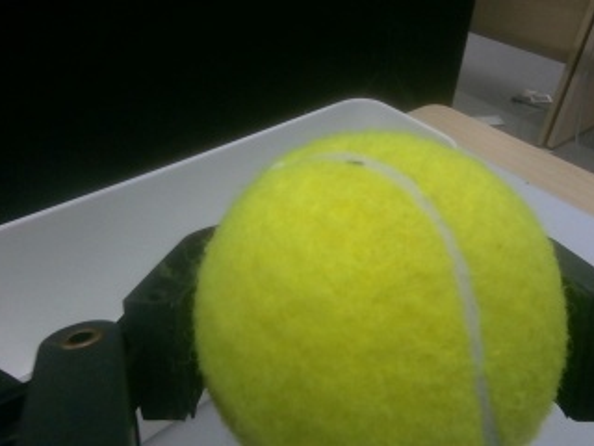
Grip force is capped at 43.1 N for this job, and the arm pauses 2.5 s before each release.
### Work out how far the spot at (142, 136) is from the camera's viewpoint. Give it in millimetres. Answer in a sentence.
The spot at (142, 136) appears at a camera distance of 1195 millimetres.

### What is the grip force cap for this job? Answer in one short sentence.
The grip force cap is 43.1 N.

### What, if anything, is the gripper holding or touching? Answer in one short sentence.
The gripper is holding a yellow tennis ball between its dark fingers.

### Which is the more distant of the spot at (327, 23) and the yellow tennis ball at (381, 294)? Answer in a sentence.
Of the spot at (327, 23) and the yellow tennis ball at (381, 294), the more remote from the camera is the spot at (327, 23).

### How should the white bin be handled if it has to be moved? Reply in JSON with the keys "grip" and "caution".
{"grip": "hold it by the rim on opposite sides", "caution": "keep it level so nothing inside slides or falls out"}

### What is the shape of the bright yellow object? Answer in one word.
Sphere

